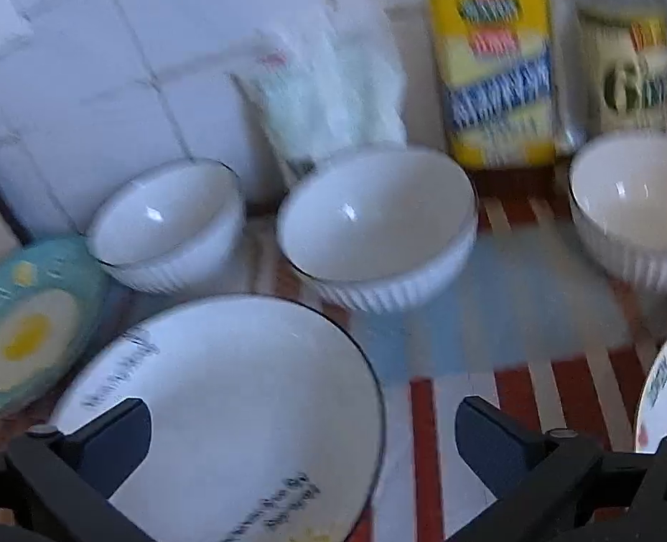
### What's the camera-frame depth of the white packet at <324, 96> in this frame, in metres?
0.366

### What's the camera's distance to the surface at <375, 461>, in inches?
9.1

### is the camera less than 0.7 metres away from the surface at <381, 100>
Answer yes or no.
Yes.

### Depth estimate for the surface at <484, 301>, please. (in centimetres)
32.0

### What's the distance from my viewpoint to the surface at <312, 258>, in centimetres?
32.4

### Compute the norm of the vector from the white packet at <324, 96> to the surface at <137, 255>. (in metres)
0.184

